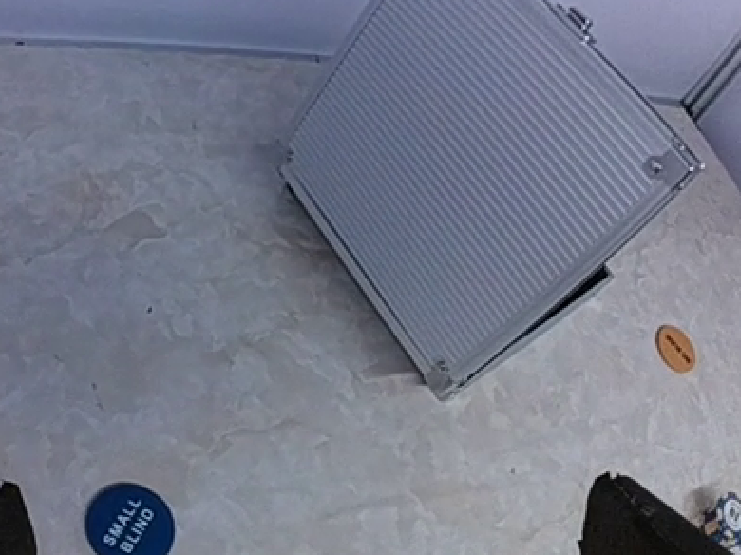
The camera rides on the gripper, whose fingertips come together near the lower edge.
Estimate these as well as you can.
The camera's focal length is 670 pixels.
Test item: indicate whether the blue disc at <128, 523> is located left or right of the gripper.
left
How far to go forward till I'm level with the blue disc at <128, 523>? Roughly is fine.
0.15 m
